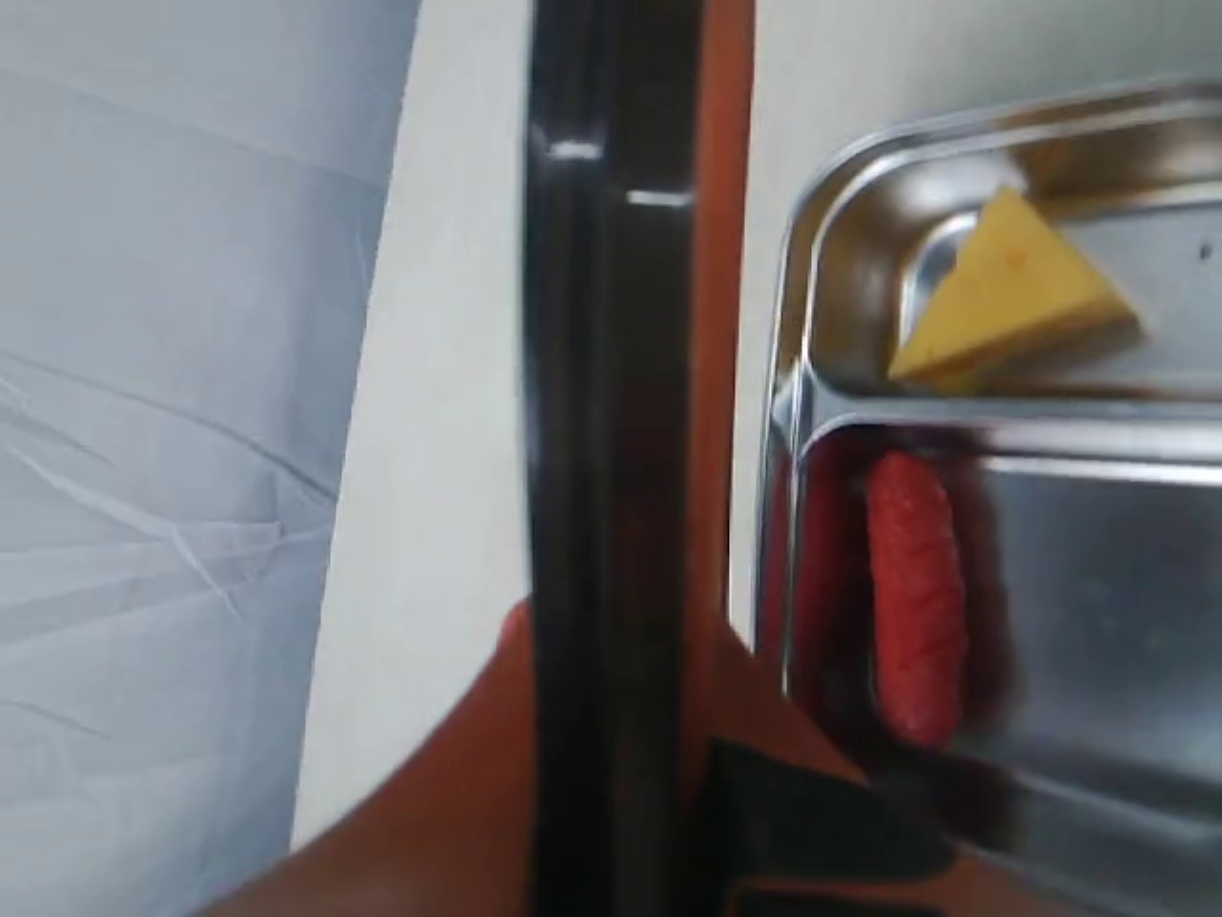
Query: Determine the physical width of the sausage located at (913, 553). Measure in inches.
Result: 1.1 in
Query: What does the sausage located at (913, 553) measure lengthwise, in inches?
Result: 3.6 in
